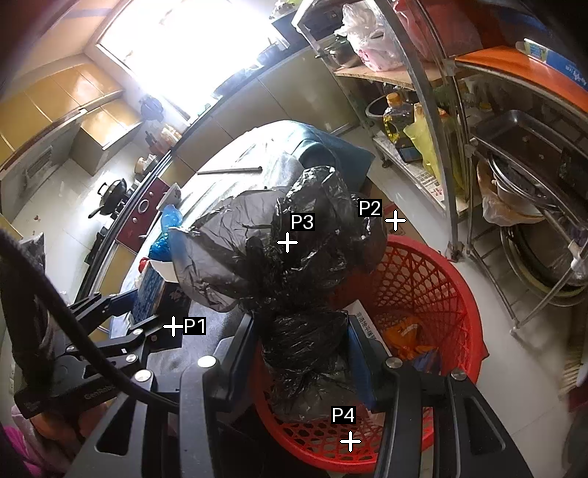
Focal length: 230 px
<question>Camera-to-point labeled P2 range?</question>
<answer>38.4 cm</answer>
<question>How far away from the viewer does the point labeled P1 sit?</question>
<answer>15.4 cm</answer>
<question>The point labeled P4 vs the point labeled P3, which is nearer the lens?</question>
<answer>The point labeled P3</answer>
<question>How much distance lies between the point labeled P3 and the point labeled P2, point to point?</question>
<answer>34.5 cm</answer>
